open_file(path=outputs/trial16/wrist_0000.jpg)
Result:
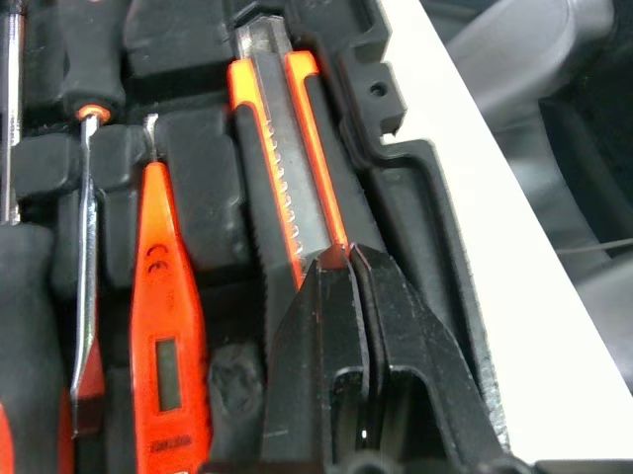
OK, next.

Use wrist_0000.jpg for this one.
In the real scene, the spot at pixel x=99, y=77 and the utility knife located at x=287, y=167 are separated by 6.8 centimeters, point to point.
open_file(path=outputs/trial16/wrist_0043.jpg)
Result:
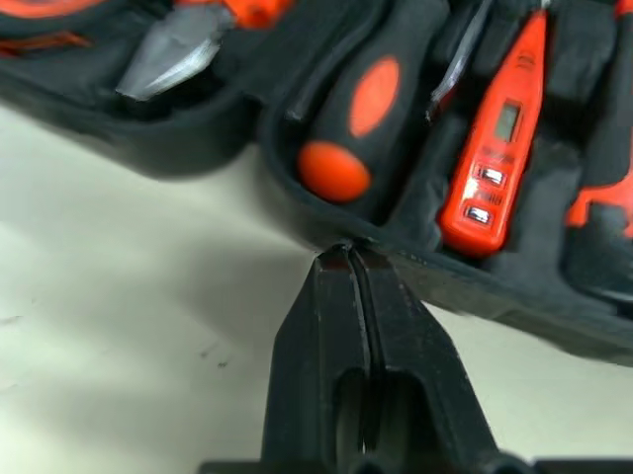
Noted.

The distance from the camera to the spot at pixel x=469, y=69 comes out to 12.9 centimeters.
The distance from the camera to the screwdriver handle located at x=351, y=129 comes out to 10.5 centimeters.
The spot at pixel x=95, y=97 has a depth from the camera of 11.3 centimeters.
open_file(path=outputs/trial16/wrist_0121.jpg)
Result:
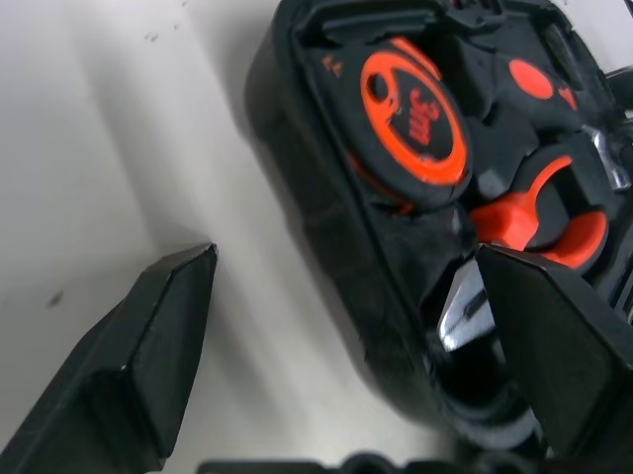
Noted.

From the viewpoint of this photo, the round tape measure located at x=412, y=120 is 11.3 centimeters away.
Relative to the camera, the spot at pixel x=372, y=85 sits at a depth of 10.8 centimeters.
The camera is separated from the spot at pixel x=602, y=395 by 6.1 centimeters.
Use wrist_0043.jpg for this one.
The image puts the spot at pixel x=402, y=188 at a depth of 11.5 centimeters.
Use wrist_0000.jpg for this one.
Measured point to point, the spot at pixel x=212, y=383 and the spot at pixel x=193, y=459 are 1.6 centimeters apart.
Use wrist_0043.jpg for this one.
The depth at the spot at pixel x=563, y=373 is 10.4 centimeters.
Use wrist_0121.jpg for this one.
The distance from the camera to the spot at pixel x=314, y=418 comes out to 10.2 centimeters.
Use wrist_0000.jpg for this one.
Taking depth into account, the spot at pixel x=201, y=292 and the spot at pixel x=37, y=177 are 5.7 centimeters apart.
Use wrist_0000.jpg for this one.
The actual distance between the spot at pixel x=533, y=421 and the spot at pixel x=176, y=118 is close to 12.9 centimeters.
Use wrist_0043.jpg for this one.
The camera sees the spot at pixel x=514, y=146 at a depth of 11.1 centimeters.
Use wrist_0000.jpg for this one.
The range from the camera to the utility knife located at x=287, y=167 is 11.2 centimeters.
